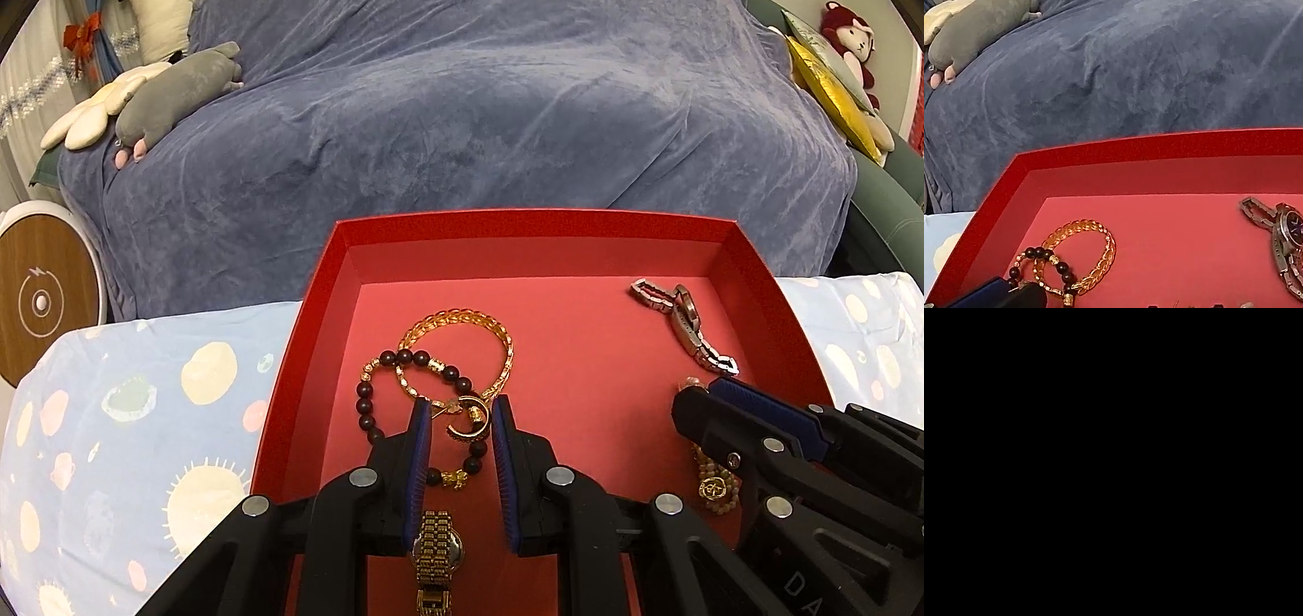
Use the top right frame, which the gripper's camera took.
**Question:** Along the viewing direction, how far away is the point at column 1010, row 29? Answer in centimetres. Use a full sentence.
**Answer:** The camera is separated from the point at column 1010, row 29 by 107.8 centimetres.

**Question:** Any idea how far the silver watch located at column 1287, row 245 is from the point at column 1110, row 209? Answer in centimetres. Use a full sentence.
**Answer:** As the crow flies, the silver watch located at column 1287, row 245 to the point at column 1110, row 209 is 12.8 centimetres.

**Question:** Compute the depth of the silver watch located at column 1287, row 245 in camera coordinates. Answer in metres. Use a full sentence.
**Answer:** The range from the camera to the silver watch located at column 1287, row 245 is 0.144 metres.

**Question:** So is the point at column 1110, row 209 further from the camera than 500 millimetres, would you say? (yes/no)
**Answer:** no

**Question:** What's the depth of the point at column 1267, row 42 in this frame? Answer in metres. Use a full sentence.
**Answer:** Looking through the camera, the point at column 1267, row 42 is about 0.524 metres away.

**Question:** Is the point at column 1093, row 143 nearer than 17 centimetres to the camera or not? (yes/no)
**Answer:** no

